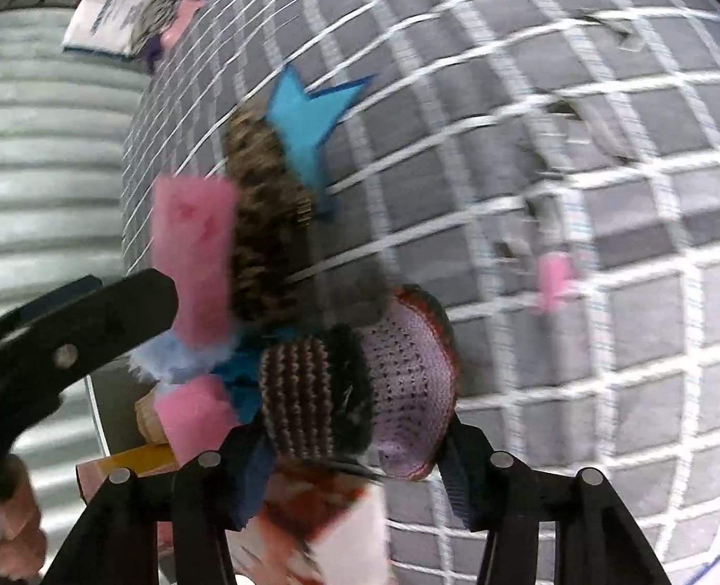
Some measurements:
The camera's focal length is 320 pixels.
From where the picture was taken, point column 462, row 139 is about 123 mm away.
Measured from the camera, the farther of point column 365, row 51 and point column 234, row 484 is point column 365, row 51.
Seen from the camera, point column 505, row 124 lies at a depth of 111 mm.
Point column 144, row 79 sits 907 mm from the camera.
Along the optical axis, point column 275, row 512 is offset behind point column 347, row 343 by 25 mm.
